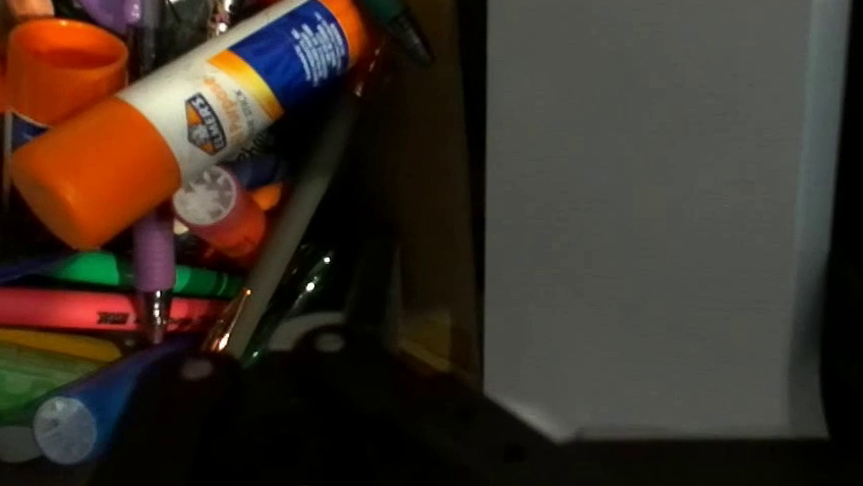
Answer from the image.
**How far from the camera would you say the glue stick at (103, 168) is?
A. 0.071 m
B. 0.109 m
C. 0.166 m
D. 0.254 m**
C. 0.166 m

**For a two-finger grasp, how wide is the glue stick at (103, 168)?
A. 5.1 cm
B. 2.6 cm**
B. 2.6 cm

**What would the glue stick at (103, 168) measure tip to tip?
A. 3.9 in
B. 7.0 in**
A. 3.9 in

